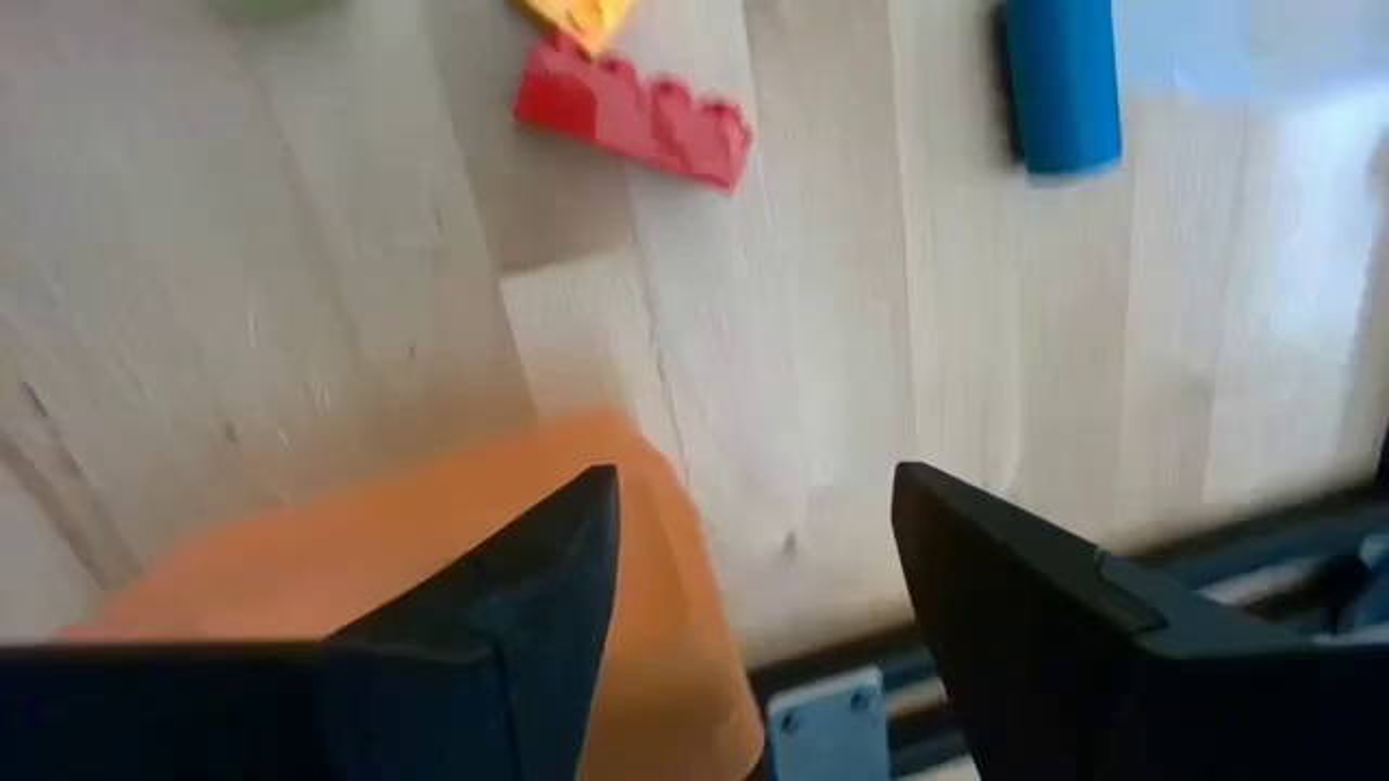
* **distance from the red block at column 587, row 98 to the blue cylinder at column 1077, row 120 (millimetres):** 155
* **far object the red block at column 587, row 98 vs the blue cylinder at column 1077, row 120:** blue cylinder
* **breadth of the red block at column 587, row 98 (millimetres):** 20
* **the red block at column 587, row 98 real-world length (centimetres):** 6.3
